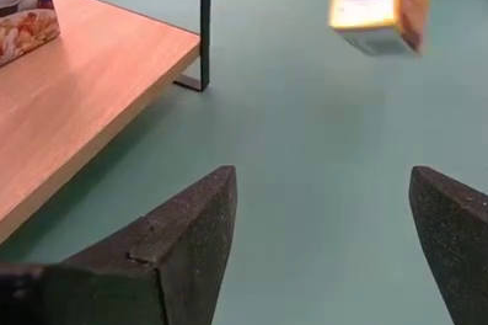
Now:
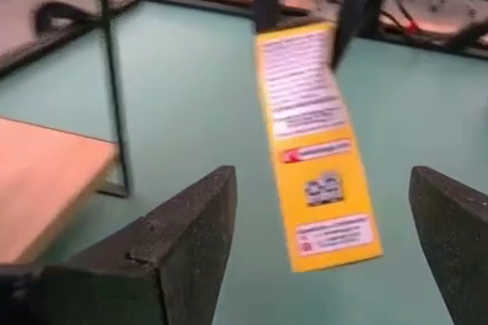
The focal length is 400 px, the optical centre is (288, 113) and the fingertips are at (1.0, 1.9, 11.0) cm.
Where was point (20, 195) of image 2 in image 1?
[107, 69]
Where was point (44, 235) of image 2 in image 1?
[125, 114]
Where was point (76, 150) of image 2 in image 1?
[160, 36]
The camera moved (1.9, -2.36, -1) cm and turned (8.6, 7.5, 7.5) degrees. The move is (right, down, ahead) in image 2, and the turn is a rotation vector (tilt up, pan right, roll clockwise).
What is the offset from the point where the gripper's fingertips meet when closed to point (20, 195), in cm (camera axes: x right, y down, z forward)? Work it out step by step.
In image 1: (107, 69)
Lens distortion: small
Corrected for the turn = (107, 69) rotated by (-8.6, -7.5, -7.5) degrees = (39, 157)
Shift in y = 157 - 195 = -38 px
Pixels from centre = 157 - 113 = 44 px
Depth = (focal length × move down - pixels from centre × move ahead) / shift = (400 × (-2.36) - 44 × (-1)) / (-38) = (-944 - (-44)) / (-38) = -900 / (-38) = 23.7 cm
Right of the camera ≈ -16.1 cm
Down from the camera ≈ 4.9 cm
Offset = (right, down, depth) - fingertips = (-16.1, 4.9, 23.7) - (1.0, 1.9, 11.0) = (-17.1, 3.0, 12.7) cm
Between the fingers? no
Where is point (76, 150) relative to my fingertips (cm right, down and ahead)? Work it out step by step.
In image 1: (160, 36)
Lens distortion: small
Corrected for the turn = (160, 36) rotated by (-8.6, -7.5, -7.5) degrees = (96, 116)
Shift in y = 116 - 150 = -34 px
Pixels from centre = 116 - 113 = 3 px
Depth = (focal length × move down - pixels from centre × move ahead) / shift = (400 × (-2.36) - 3 × (-1)) / (-34) = (-944 - (-3)) / (-34) = -941 / (-34) = 27.7 cm
Right of the camera = (x - centre x) × depth / focal length = (76 - 288) × 27.7 / 400 = -14.7 cm
Down from the camera = (y - centre y) × depth / focal length = (150 - 113) × 27.7 / 400 = 2.6 cm
Offset = (right, down, depth) - fingertips = (-14.7, 2.6, 27.7) - (1.0, 1.9, 11.0) = (-15.7, 0.7, 16.7) cm
Between the fingers? no
